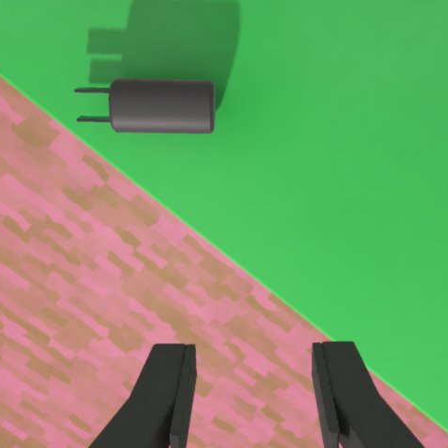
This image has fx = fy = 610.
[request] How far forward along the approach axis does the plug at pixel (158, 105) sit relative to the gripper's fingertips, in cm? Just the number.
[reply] 11.8
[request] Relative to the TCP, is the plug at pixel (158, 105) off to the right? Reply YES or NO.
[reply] NO.
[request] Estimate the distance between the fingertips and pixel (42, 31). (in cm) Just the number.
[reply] 18.9
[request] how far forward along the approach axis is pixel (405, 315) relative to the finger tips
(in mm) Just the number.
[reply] 149
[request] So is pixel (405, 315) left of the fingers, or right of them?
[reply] right
